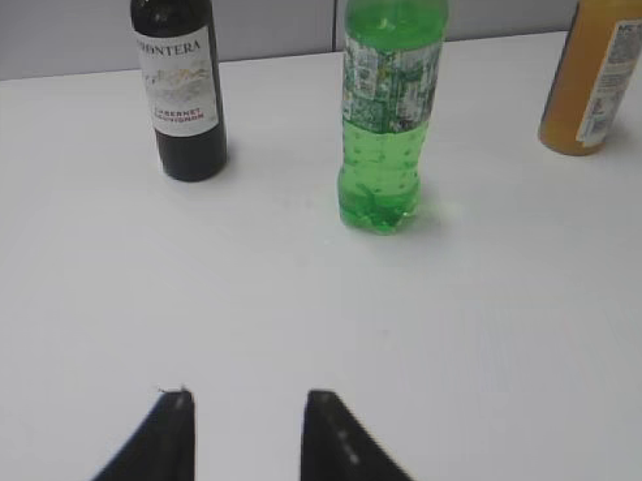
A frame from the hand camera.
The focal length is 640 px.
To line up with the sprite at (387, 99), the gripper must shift right.
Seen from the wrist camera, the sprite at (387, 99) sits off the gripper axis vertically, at 32 millimetres up.
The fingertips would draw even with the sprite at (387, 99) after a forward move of 312 millimetres.
